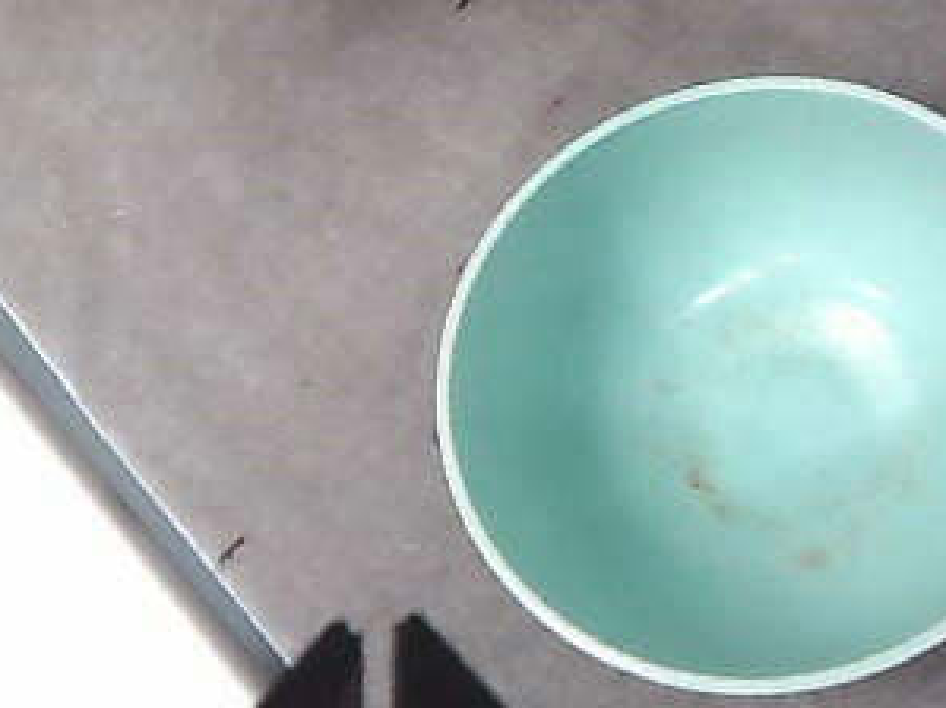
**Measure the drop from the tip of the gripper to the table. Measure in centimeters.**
19.9 cm

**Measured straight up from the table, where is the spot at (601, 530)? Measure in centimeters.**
1.7 cm

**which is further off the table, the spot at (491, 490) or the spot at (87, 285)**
the spot at (491, 490)

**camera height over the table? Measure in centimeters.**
31.5 cm

